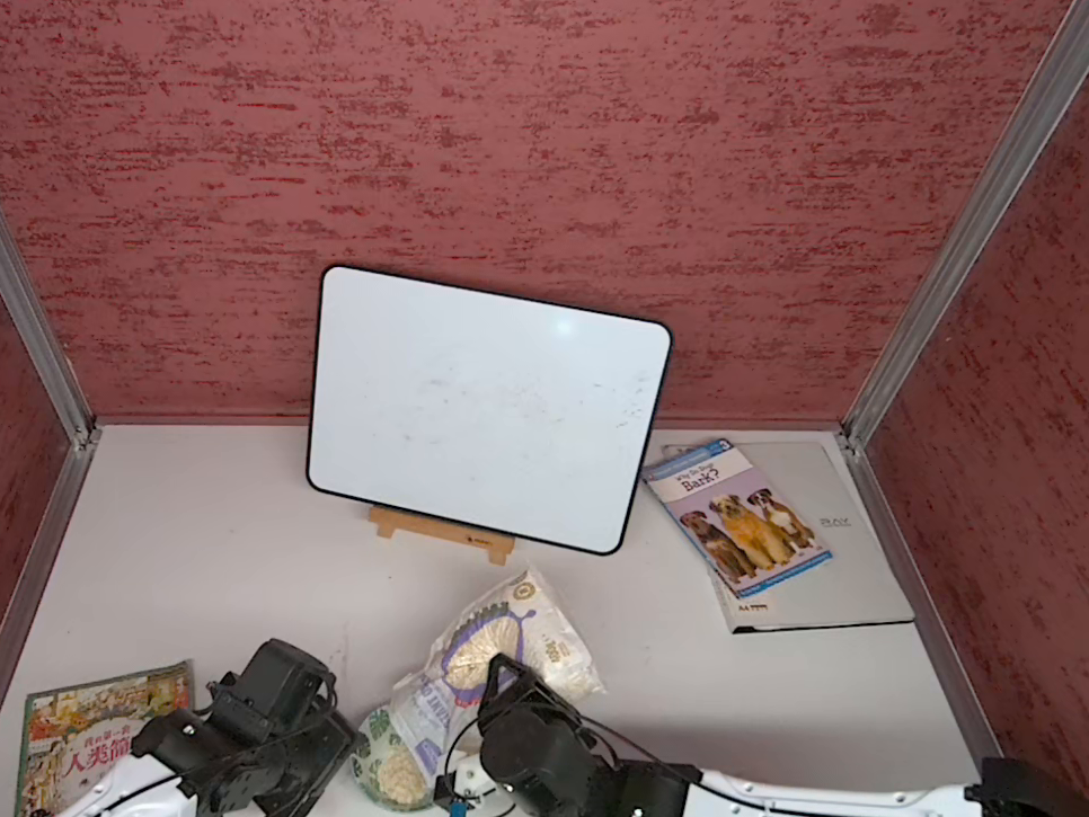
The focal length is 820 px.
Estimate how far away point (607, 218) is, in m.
1.01
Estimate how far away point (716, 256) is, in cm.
104.8
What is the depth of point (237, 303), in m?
1.10
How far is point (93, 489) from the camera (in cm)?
115.8
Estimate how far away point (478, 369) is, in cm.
95.3
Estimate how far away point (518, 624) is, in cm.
78.2
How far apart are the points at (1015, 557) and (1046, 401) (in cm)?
18.1
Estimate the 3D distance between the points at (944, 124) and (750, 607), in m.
0.59
